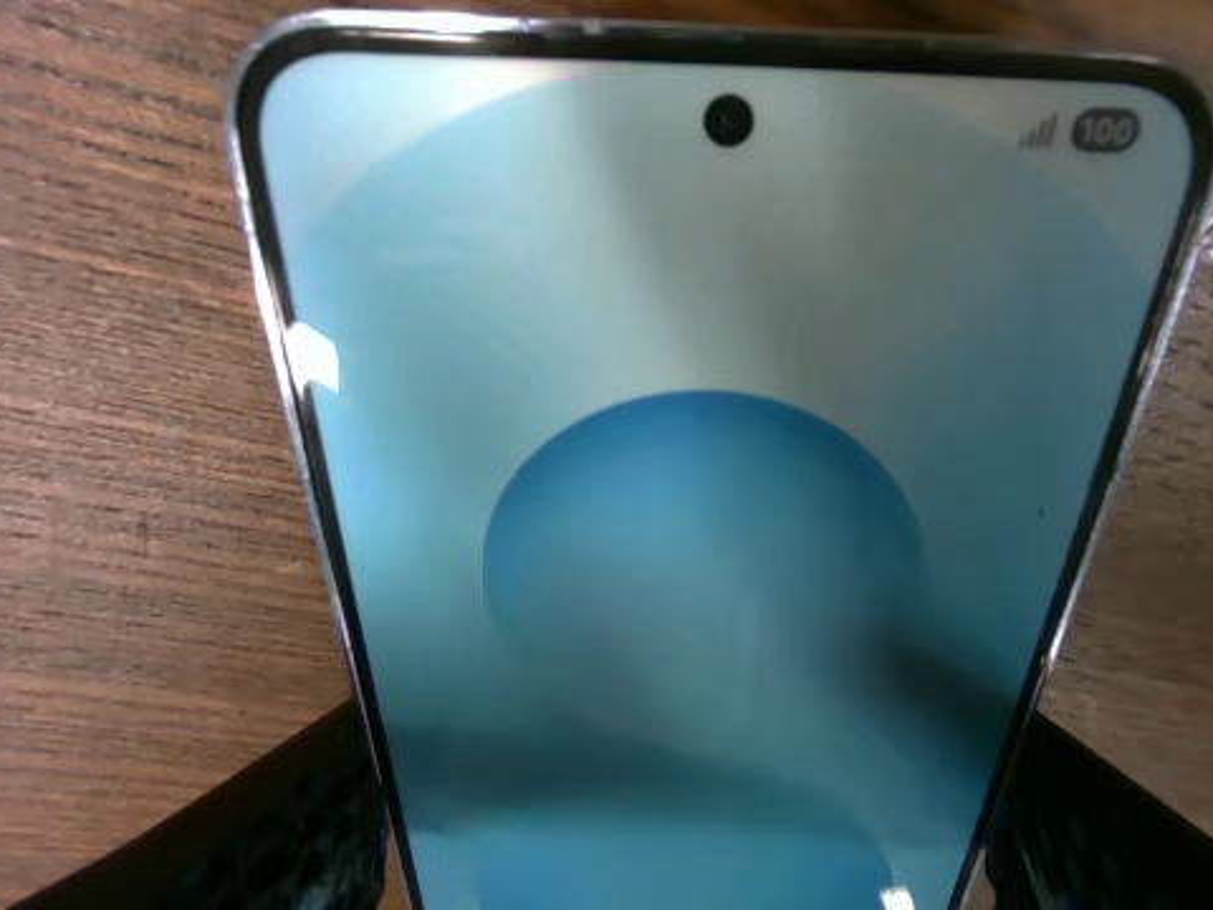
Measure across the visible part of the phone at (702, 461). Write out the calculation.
Actual span ~ 6.9 cm
Edge pixels: (301, 461), (1118, 461)
Apparent span = 1118 - 301 = 817 px
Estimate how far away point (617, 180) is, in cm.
5.8
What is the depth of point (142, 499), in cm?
7.8
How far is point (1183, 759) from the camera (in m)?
0.118
